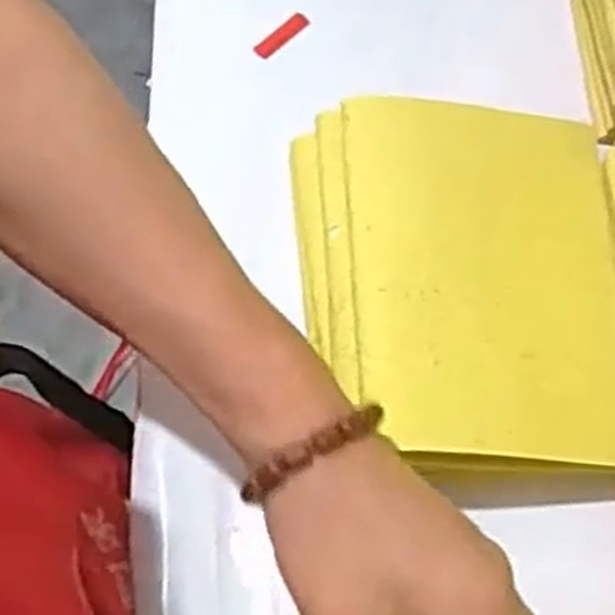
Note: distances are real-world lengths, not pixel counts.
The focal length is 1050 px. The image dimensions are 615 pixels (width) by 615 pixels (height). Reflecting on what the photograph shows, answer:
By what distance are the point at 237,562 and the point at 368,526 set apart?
120 millimetres

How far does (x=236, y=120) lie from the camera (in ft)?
2.295

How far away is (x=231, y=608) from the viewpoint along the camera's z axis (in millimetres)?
408

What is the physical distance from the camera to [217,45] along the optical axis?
674mm

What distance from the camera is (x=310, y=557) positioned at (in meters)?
0.314

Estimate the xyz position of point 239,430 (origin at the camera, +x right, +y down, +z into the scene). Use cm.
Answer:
(-2.1, 3.7, 32.5)

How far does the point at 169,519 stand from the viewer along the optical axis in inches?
16.59

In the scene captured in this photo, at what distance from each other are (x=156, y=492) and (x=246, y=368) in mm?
123

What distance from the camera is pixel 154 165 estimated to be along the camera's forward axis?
0.330 m

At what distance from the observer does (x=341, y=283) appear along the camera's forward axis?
0.417 m

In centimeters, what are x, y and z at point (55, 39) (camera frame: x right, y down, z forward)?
(-7.8, -8.3, 32.0)

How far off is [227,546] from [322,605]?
0.113 m

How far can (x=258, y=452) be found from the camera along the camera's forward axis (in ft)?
1.064

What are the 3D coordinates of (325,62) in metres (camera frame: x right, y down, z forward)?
(0.012, -0.163, 0.688)

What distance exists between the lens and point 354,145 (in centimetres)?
43.9

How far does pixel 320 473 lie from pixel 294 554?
0.083ft
